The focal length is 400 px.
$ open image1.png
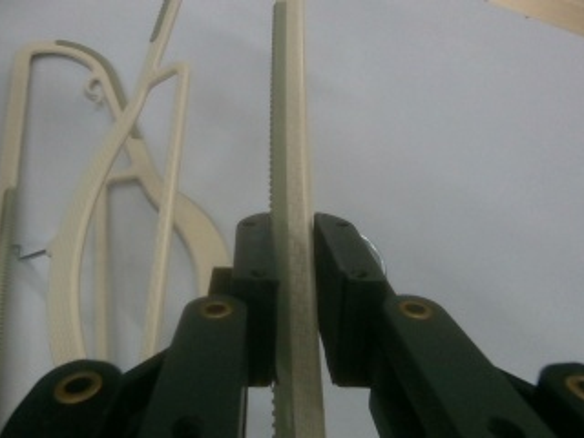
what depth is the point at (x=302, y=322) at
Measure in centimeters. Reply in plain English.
Its depth is about 8.9 cm.

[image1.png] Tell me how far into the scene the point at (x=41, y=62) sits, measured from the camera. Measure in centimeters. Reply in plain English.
Roughly 27.4 cm from the viewpoint.

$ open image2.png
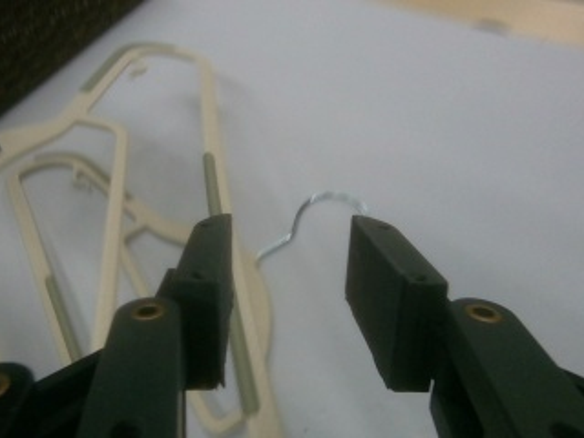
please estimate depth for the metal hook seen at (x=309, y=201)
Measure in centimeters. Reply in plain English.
The camera is 27.3 cm from the metal hook seen at (x=309, y=201).

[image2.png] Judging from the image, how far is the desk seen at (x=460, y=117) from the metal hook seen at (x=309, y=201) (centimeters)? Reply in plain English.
They're about 12.6 cm apart.

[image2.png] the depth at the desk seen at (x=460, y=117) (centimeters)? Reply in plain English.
Around 29.5 cm.

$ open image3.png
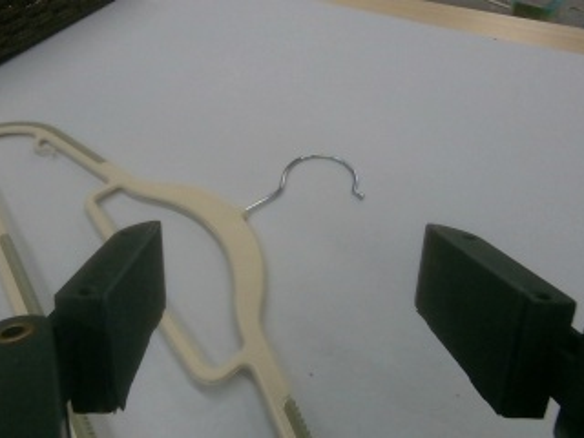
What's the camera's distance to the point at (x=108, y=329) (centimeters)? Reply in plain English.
It's 6.5 cm away.

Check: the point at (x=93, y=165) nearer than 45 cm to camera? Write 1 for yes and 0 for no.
1

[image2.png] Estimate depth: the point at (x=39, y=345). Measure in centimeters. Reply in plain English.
Approximately 23.9 cm.

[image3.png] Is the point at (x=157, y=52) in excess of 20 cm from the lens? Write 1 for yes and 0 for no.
1

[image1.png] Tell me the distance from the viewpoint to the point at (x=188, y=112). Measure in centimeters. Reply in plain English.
Approximately 26.1 cm.

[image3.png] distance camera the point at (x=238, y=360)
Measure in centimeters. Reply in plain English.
It's 18.3 cm away.

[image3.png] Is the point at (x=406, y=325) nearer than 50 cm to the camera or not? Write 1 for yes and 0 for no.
1

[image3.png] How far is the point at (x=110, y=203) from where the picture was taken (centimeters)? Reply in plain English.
Close to 24.7 cm.

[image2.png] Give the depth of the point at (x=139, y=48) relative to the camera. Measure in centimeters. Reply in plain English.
39.8 cm or so.

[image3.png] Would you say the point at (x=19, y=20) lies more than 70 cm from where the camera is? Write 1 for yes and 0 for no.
0

